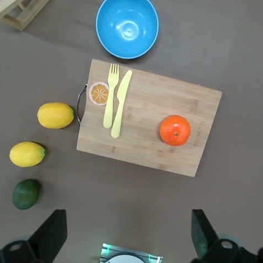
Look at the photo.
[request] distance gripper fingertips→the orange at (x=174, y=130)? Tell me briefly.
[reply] Estimated at 34.6cm.
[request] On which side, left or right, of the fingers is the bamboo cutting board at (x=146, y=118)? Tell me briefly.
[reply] right
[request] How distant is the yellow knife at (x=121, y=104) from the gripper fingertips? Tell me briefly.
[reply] 39.5cm away.
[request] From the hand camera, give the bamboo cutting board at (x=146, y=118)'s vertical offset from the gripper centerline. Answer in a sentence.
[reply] I'd say 6.9cm up.
